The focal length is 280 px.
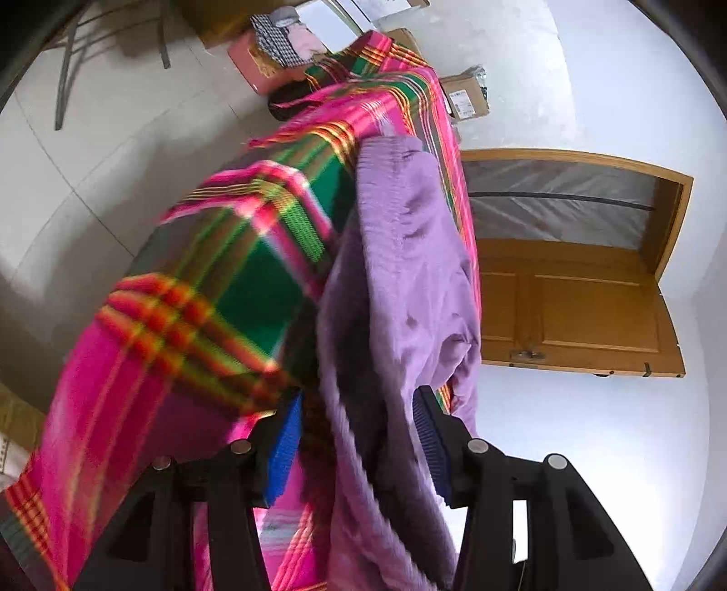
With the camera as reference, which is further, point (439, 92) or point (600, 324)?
point (600, 324)

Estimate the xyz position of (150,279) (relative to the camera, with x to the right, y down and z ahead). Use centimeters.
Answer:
(-7.9, -1.5, 8.3)

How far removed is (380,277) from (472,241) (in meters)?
0.550

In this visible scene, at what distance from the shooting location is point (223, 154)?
2.400 ft

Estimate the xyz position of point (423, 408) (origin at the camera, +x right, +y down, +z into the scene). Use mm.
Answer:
(24, 34, 102)

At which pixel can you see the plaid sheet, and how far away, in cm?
(218, 282), 9.2 cm

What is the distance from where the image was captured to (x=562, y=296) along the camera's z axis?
1329 mm

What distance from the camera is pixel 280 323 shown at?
0.123 metres

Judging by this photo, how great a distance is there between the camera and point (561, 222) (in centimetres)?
147.9

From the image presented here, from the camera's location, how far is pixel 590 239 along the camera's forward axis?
4.745ft

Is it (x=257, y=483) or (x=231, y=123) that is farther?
(x=231, y=123)

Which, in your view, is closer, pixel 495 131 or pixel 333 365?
pixel 333 365

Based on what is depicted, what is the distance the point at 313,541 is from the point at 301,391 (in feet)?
0.430

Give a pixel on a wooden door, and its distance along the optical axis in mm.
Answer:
[572, 272], 1402 mm

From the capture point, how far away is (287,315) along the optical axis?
126 mm

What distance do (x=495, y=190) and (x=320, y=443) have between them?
1.891m

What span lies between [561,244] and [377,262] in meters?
2.108

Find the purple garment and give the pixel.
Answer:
(409, 272)

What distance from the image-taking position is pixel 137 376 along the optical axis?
68 mm

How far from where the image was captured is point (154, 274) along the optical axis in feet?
0.274
